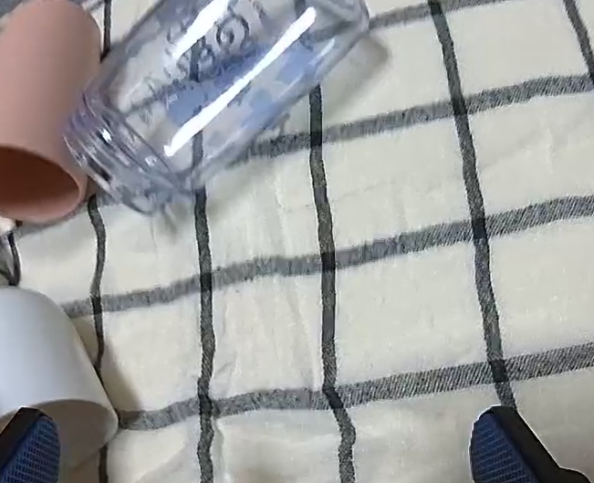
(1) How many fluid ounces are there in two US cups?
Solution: 16 US fluid ounces.
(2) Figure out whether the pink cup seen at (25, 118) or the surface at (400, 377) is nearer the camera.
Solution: surface at (400, 377)
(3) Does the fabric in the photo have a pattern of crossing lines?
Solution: Yes, it does.
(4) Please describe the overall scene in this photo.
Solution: A cream cloth with a dark grid pattern covers the surface. A pink cup-like object, a clear container with printed decoration and a white cup-like object lie toward the left and top of the view. Two dark blue gripper tips are visible at the bottom edge.
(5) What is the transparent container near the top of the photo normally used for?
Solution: A container of this kind is normally used for holding liquids or other contents.
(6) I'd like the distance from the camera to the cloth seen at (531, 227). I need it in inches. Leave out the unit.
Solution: 7.4
